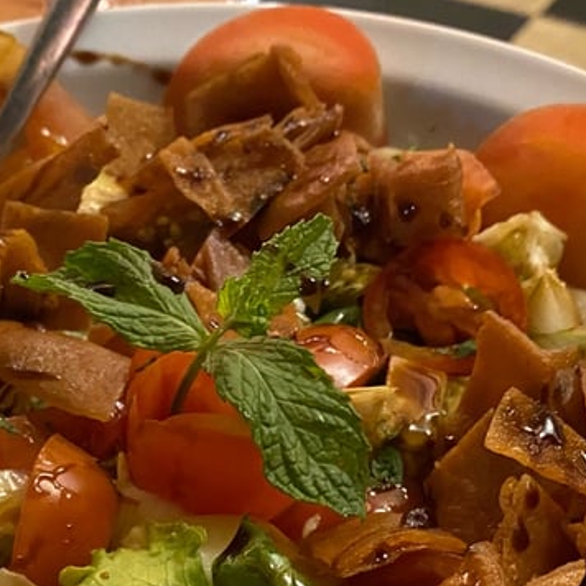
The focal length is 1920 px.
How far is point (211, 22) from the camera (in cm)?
51.2
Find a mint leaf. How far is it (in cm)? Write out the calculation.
Location: (124, 295)
Edge pixels: (17, 275), (208, 336)
Span in the image = √((208 - 17)² + (336 - 275)²) = 201 px
Real span ≈ 4.2 cm
Distance = focal length × real span / span in the image = 1920 × 4.2 / 201 = 40.1 cm
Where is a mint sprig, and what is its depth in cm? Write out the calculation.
Location: (239, 351)
Edge pixels: (91, 242), (367, 460)
Span in the image = √((367 - 91)² + (460 - 242)²) = 352 px
Real span ≈ 7.2 cm
Distance = focal length × real span / span in the image = 1920 × 7.2 / 352 = 39.3 cm
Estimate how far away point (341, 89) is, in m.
0.488
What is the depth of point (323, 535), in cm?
39.5
